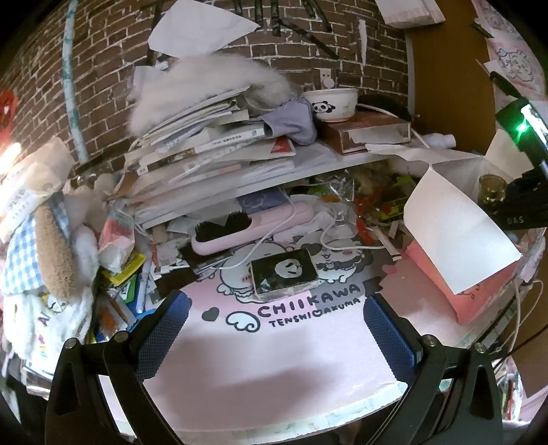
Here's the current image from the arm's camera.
please estimate depth for point [352, 61]
Answer in a sentence.
Answer:
It's about 48.3 cm away.
Which is further into the scene, point [319, 153] or point [215, 275]? Answer in a sentence.
Answer:
That would be point [319, 153].
Tell me how far it is between point [387, 396] and point [328, 181]. Tell me briefly.
Answer:
Approximately 33.3 cm.
